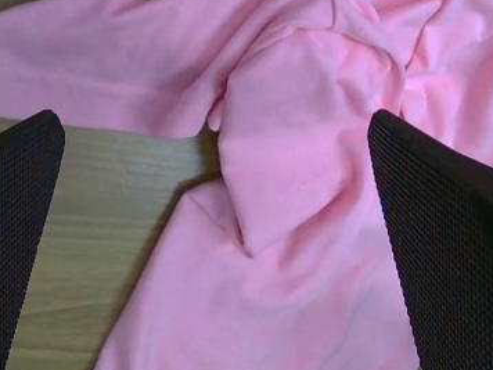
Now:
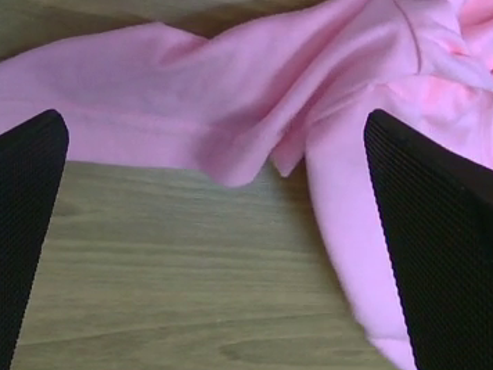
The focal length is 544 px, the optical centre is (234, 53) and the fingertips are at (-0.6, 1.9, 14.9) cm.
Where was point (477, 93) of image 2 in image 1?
[385, 65]
